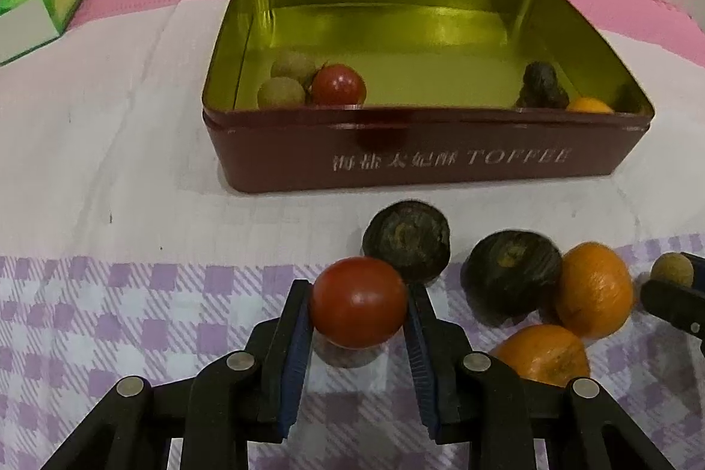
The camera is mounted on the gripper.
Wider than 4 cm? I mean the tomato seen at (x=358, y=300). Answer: no
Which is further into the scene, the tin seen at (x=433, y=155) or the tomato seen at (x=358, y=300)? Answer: tin
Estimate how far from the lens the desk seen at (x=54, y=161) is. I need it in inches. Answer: 7
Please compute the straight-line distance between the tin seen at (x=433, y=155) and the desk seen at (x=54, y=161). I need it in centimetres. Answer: 23
